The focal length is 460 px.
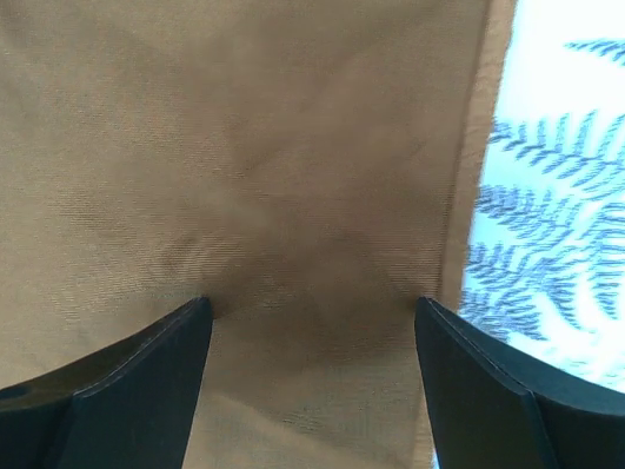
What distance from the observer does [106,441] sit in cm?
7.7

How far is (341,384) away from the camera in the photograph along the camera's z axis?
168 millimetres

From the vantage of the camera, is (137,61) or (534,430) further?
(137,61)

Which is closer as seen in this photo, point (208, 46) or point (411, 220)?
point (208, 46)

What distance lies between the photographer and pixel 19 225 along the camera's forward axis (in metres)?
0.140

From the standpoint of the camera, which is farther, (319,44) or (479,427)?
(319,44)

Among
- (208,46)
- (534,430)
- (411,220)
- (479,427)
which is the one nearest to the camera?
(534,430)

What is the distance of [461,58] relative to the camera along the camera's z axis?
126mm

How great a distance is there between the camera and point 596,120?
134 mm

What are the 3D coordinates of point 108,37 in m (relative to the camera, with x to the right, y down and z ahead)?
(-0.053, -0.051, 0.121)

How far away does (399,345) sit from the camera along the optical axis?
0.162 m

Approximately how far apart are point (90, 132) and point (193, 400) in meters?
0.081

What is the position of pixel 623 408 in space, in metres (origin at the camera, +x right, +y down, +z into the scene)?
(0.043, 0.024, 0.062)

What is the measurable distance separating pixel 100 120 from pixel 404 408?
0.468ft

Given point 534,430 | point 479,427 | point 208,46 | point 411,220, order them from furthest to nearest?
point 411,220 > point 208,46 > point 479,427 > point 534,430

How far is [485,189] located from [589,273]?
0.166 ft

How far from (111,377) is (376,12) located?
0.106m

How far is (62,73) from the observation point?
0.407ft

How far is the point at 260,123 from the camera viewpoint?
131mm

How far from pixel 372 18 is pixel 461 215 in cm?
6.3

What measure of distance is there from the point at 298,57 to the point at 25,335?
128 mm

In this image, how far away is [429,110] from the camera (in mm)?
131

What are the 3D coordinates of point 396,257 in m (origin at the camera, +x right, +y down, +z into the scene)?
(0.027, 0.007, 0.149)
